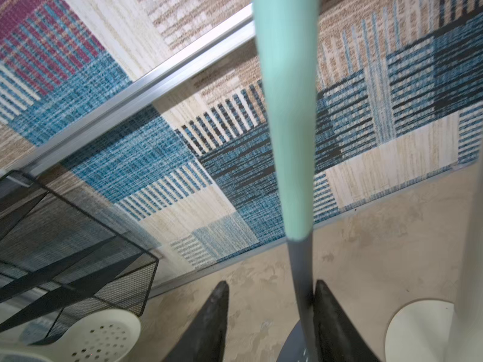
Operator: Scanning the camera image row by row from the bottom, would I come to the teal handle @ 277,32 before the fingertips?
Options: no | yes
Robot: no
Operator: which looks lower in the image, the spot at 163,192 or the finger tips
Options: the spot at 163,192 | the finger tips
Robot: the finger tips
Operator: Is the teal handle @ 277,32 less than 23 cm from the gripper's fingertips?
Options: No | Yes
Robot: Yes
